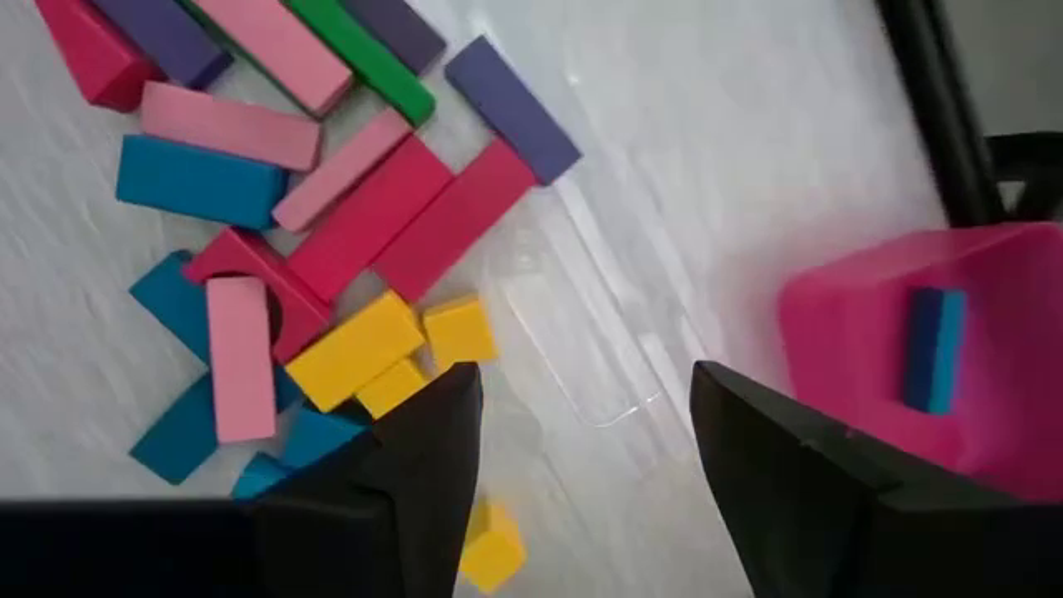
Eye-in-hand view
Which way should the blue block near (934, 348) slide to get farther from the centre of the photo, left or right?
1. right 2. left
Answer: 1
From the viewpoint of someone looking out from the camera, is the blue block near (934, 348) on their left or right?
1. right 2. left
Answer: 1
